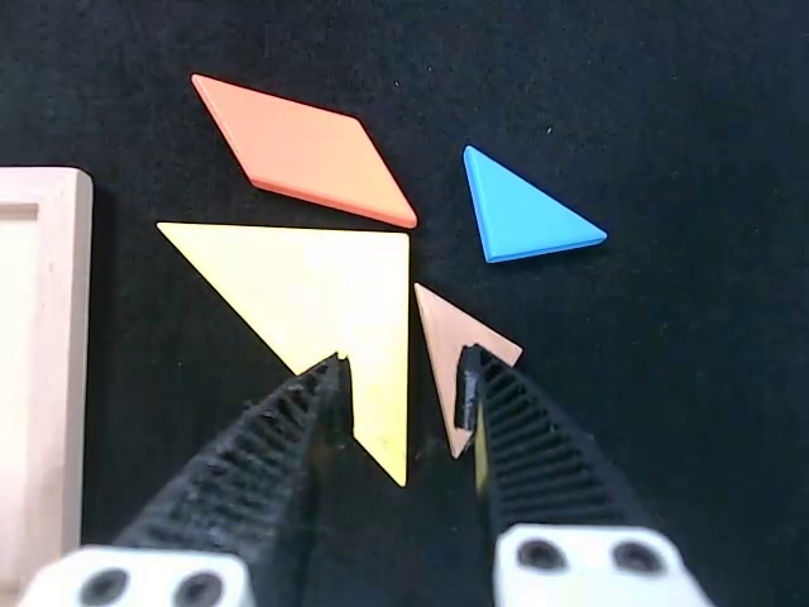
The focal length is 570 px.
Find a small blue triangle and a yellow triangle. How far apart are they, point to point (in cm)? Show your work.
Small blue triangle: at (521, 221), depth ≈ 16.3 cm
Yellow triangle: at (321, 294), depth ≈ 15.9 cm
Gap in the image plane ≈ 6.0 cm
Depth gap = 16.3 − 15.9 = 0.4 cm
Straight-line distance = √(gap in the image plane² + depth gap²) = √(6.0² + 0.4²) = 6.0 cm
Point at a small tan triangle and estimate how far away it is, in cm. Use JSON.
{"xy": [450, 329], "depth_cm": 15.9}
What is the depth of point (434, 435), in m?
0.161
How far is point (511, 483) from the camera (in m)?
0.092
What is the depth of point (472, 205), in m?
0.172
